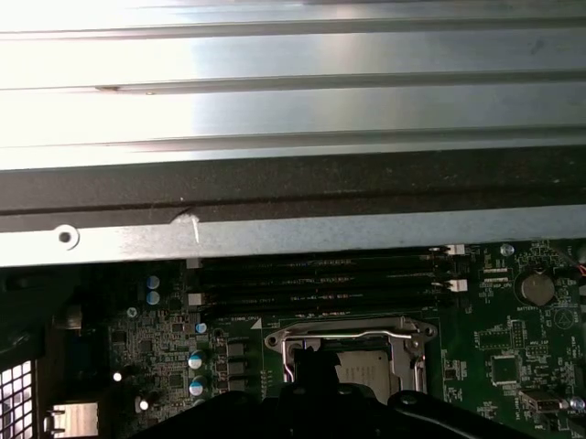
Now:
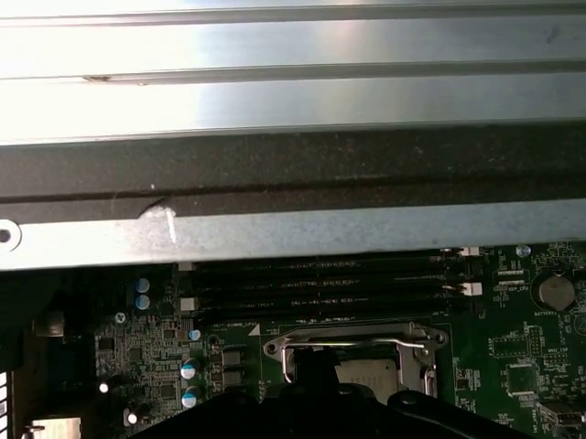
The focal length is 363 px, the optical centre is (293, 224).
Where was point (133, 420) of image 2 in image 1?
[144, 406]
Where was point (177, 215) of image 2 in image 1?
[200, 221]
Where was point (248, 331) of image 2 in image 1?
[251, 325]
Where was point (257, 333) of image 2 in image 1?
[259, 326]
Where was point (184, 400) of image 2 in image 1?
[191, 388]
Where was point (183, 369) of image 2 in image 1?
[190, 360]
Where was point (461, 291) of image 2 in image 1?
[448, 287]
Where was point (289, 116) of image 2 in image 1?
[289, 124]
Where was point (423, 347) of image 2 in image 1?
[413, 339]
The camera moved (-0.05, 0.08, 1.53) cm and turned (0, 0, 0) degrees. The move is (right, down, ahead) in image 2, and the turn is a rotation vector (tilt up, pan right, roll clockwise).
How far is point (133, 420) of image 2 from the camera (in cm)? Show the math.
Same point in image 1: (144, 406)
Lens distortion: small
Without the rotation = (144, 406) rotated by (0, 0, 0) degrees = (144, 406)
Shift in y = 406 - 420 = -14 px
Pixels from centre = 406 - 224 = 182 px
Depth = (focal length * move down - pixels from centre * move ahead) / shift = (363 * 0.08 - 182 * 1.53) / (-14) = (29.04 - 278.46) / (-14) = -249.42 / (-14) = 17.8 cm
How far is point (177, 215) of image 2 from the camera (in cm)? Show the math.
Same point in image 1: (200, 221)
Lens distortion: small
Without the rotation = (200, 221) rotated by (0, 0, 0) degrees = (200, 221)
Shift in x = 200 - 177 = 23 px
Pixels from centre = 200 - 293 = -93 px
Depth = (focal length * move right - pixels from centre * move ahead) / shift = (363 * (-0.05) - (-93) * 1.53) / 23 = (-18.15 - (-142.29)) / 23 = 124.14 / 23 = 5.4 cm
